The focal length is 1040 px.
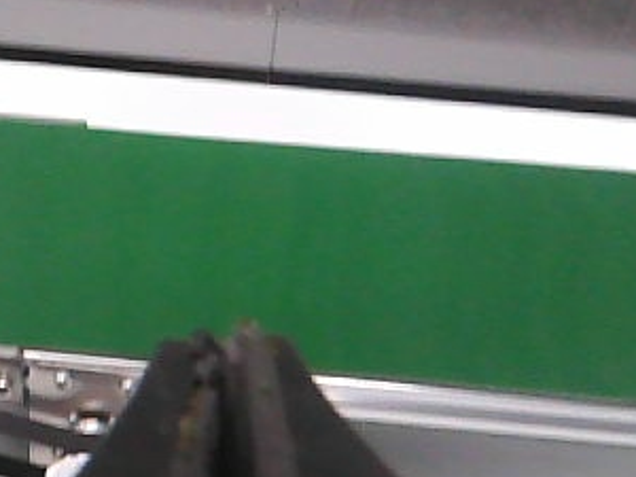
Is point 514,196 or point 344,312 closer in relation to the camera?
point 344,312

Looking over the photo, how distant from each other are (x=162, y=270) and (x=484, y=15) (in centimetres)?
30.6

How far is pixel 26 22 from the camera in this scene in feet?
2.10

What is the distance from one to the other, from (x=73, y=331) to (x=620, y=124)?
1.374 feet

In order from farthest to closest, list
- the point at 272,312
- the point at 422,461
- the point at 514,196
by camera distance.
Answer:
the point at 514,196 > the point at 422,461 > the point at 272,312

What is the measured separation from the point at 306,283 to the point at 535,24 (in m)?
0.29

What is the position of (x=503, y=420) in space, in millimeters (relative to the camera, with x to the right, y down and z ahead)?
(68, 67, 402)

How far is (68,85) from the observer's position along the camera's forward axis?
63.7 centimetres

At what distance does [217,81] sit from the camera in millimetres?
663

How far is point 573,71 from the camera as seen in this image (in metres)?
0.67

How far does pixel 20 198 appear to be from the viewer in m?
0.45

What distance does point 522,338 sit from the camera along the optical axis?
1.372ft

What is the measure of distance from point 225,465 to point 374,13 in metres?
0.54

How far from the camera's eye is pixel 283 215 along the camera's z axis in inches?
18.08

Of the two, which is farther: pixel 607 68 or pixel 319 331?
pixel 607 68

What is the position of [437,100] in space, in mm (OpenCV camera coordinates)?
(77, -89, 677)

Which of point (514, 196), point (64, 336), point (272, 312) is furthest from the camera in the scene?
point (514, 196)

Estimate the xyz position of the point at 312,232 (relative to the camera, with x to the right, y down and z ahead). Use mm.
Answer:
(-2, -3, 452)

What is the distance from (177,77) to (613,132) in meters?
0.28

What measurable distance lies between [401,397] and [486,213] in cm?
11.7

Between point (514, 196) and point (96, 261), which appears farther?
point (514, 196)

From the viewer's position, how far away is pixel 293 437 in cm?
9.5

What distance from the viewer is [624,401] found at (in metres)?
0.40
